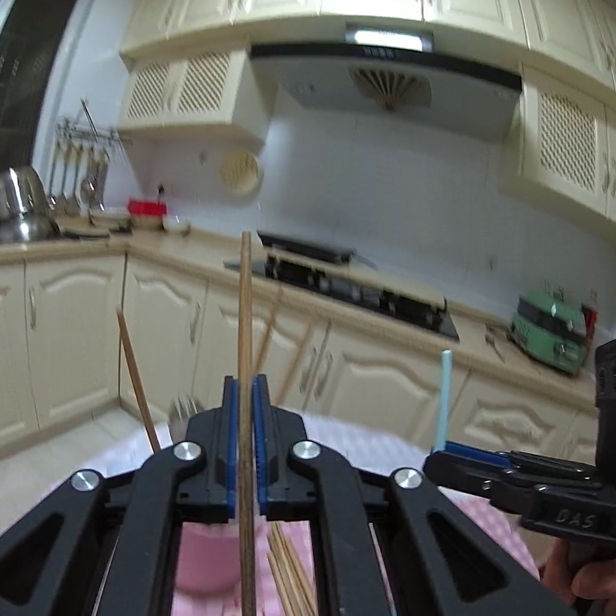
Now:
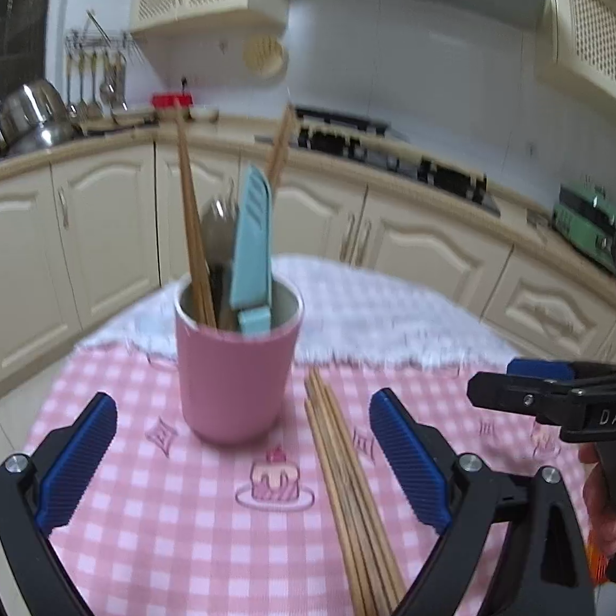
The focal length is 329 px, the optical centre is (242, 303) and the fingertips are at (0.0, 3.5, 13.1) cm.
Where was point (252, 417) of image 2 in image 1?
[222, 570]
